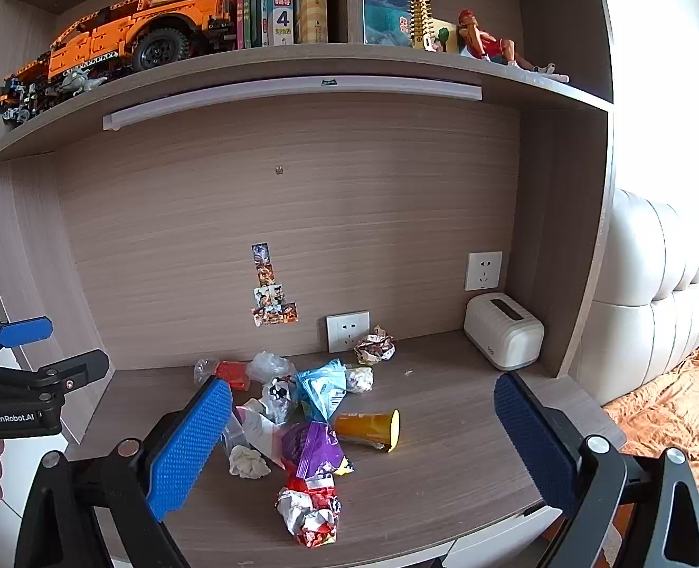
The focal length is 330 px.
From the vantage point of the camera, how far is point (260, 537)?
299 mm

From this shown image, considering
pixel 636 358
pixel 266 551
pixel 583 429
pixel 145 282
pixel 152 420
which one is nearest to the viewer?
pixel 266 551

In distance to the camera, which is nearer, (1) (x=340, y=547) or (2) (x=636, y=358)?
(1) (x=340, y=547)

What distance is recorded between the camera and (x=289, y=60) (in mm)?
254

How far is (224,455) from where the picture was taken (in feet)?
1.369

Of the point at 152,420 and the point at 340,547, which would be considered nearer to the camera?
the point at 340,547

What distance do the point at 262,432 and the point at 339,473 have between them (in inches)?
5.24

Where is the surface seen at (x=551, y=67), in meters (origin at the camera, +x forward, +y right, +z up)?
(0.343, 0.306, 0.337)

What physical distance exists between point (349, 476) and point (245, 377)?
0.260 meters

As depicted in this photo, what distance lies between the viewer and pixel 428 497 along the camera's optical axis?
0.350 meters

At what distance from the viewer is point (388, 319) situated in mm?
659

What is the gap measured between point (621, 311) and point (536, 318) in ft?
0.966

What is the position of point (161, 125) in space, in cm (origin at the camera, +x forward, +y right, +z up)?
(42.7, -31.4, 26.2)

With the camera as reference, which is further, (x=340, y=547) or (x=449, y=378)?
(x=449, y=378)

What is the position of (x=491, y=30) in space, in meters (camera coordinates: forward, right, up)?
(0.448, 0.273, 0.502)

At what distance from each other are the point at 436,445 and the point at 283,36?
579 millimetres

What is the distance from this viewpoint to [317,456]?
34.8 centimetres

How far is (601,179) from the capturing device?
0.374 m

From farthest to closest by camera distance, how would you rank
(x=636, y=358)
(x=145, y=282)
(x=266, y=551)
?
(x=636, y=358) > (x=145, y=282) > (x=266, y=551)

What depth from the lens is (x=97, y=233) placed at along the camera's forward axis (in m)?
0.470

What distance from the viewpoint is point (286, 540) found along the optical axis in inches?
11.69

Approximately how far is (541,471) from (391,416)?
0.381 metres

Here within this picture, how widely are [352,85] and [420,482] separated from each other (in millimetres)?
510
